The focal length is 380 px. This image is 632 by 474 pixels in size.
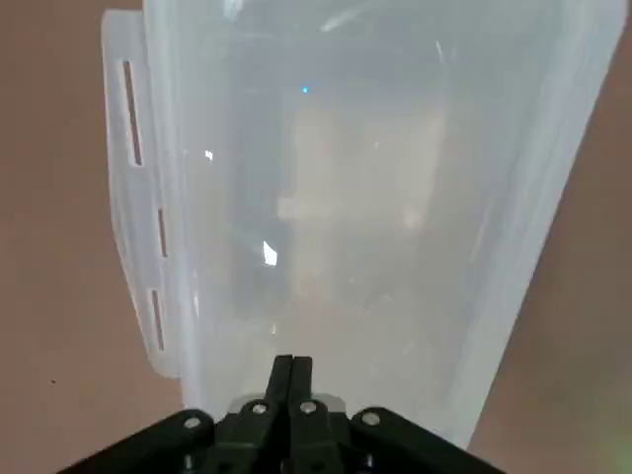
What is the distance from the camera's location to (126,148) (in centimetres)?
25.0

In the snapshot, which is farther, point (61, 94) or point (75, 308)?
point (75, 308)

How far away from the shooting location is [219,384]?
31.9 centimetres

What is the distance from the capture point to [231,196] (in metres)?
0.256

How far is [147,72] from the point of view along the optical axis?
229mm

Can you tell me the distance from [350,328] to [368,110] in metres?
0.161

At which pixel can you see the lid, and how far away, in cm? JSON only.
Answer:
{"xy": [347, 197], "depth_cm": 25.6}

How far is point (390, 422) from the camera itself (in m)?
0.099

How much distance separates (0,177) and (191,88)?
0.159 m

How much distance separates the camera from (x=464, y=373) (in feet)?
1.055

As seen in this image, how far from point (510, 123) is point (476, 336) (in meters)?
0.166

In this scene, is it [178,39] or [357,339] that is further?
[357,339]

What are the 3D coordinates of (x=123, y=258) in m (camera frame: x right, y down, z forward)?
(-0.149, 0.015, 0.293)

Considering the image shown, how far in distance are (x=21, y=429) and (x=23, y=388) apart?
0.058 meters

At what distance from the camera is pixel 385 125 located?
23.9 centimetres

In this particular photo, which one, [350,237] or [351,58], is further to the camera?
[350,237]

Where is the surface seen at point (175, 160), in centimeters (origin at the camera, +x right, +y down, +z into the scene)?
(-9.3, -5.1, 24.9)

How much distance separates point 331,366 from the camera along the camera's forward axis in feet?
1.021
